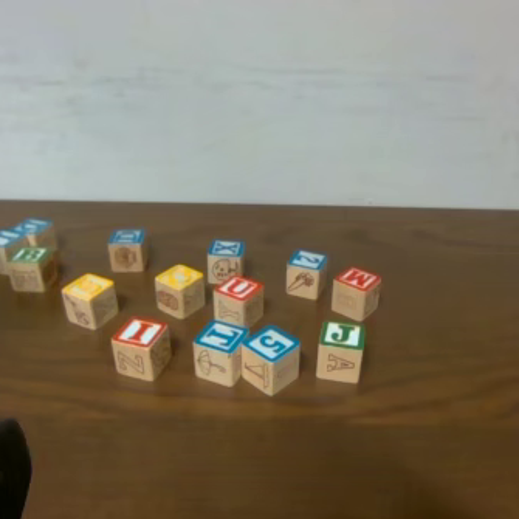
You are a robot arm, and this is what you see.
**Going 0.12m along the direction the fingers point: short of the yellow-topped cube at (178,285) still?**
Yes

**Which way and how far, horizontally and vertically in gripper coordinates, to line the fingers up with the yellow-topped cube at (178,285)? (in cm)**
The in-plane displacement from the gripper axis to the yellow-topped cube at (178,285) amounts to 7.7cm left and 10.1cm down.

